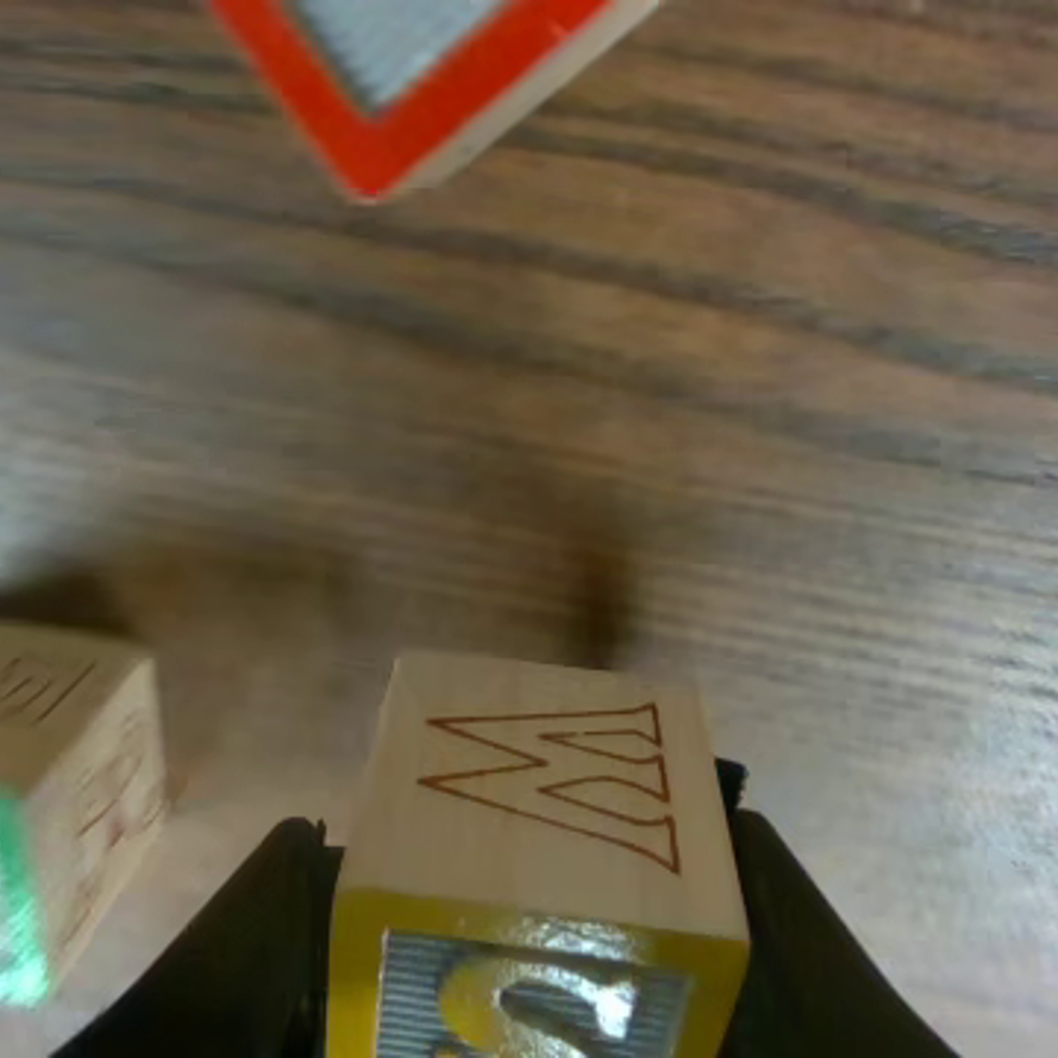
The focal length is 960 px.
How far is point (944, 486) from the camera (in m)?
0.100
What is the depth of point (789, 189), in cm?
9.2
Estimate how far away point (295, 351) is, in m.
0.106
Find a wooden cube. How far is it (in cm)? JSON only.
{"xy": [539, 906], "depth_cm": 7.0}
